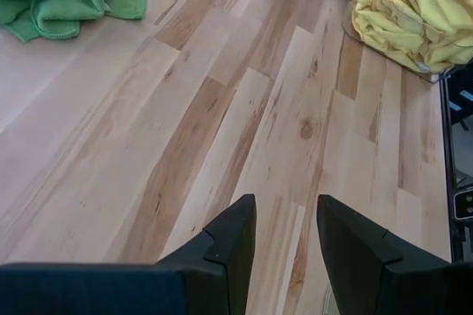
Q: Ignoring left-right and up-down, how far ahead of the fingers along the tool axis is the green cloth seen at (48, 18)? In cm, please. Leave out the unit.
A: 24.9
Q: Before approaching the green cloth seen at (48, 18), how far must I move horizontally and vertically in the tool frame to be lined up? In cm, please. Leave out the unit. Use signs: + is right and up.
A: -25.0, 9.7
